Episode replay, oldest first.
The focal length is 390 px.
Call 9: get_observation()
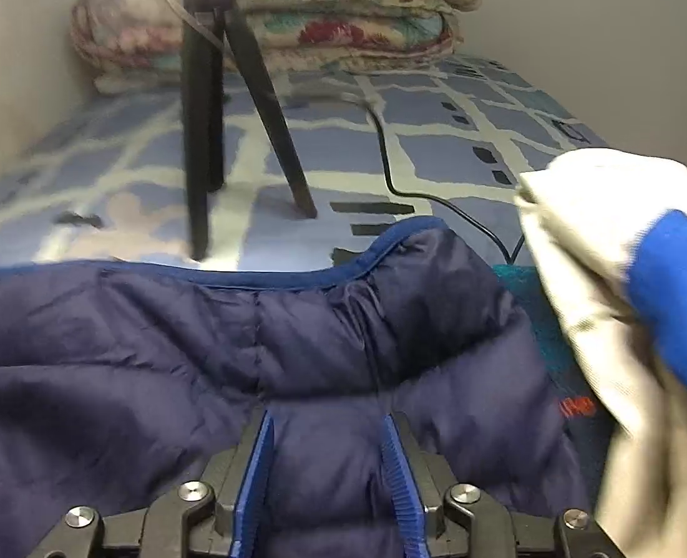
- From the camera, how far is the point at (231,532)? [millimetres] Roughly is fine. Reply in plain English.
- Along the camera's viewing axis, the point at (231,532) is 64 mm out.
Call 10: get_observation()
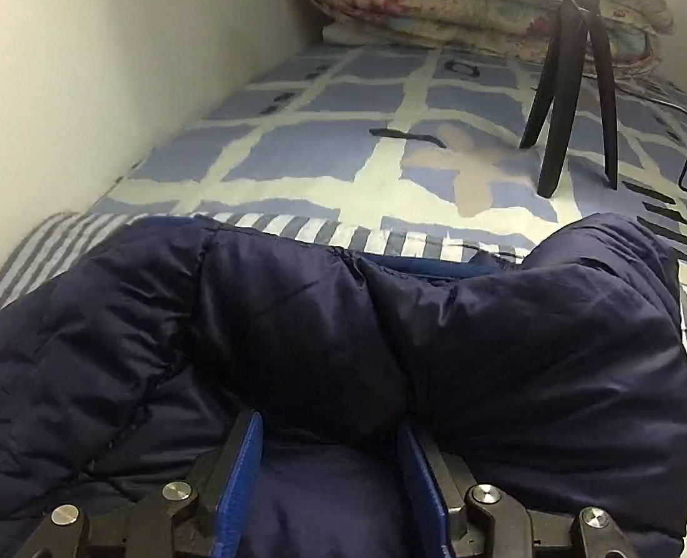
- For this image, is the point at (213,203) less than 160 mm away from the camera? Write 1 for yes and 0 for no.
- 0
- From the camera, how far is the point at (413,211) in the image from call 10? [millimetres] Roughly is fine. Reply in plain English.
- Along the camera's viewing axis, the point at (413,211) in the image from call 10 is 301 mm out.
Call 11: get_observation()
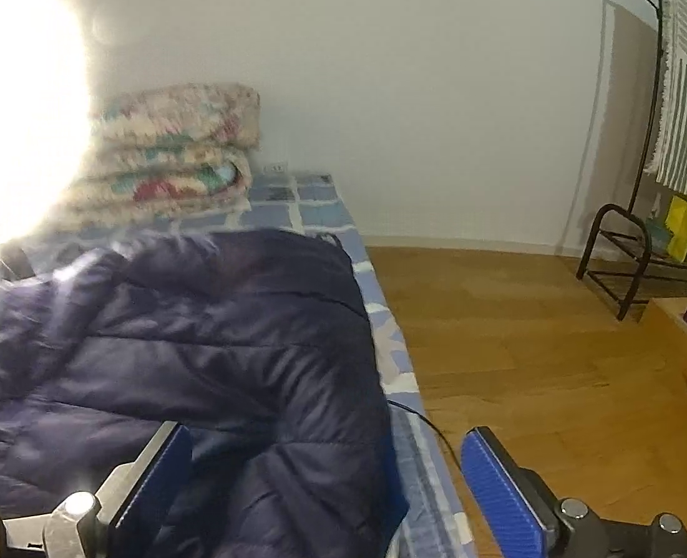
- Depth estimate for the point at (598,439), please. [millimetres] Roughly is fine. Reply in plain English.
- The distance from the camera to the point at (598,439) comes out to 765 mm.
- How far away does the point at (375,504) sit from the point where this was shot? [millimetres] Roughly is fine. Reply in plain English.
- Measured from the camera, the point at (375,504) is 180 mm away.
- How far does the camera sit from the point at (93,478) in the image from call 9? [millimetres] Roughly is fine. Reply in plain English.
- Relative to the camera, the point at (93,478) in the image from call 9 sits at a depth of 106 mm.
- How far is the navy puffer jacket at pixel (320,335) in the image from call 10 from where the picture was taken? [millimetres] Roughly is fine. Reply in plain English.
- Judging by eye, the navy puffer jacket at pixel (320,335) in the image from call 10 is 112 mm from the camera.
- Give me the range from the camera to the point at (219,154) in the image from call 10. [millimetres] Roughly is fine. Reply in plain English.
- The distance between the lens and the point at (219,154) in the image from call 10 is 422 mm.
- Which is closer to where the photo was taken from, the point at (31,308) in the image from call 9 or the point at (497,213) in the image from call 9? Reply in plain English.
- When the point at (31,308) in the image from call 9 and the point at (497,213) in the image from call 9 are compared by distance to the camera, the closer is the point at (31,308) in the image from call 9.
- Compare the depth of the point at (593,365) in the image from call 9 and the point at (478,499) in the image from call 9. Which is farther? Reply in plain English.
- Between the point at (593,365) in the image from call 9 and the point at (478,499) in the image from call 9, the greater distance from the camera belongs to the point at (593,365) in the image from call 9.
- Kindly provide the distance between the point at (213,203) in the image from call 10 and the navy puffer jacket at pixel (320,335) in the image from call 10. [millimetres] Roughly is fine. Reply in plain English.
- The estimated distance from the navy puffer jacket at pixel (320,335) in the image from call 10 to the point at (213,203) in the image from call 10 is 264 mm.
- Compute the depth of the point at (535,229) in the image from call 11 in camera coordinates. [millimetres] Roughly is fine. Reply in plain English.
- The scene depth at the point at (535,229) in the image from call 11 is 1496 mm.
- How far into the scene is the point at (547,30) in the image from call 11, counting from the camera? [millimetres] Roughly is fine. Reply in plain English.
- The distance from the camera to the point at (547,30) in the image from call 11 is 1044 mm.
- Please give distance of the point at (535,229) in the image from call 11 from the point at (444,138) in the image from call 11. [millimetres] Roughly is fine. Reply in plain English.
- The point at (535,229) in the image from call 11 and the point at (444,138) in the image from call 11 are 594 mm apart.
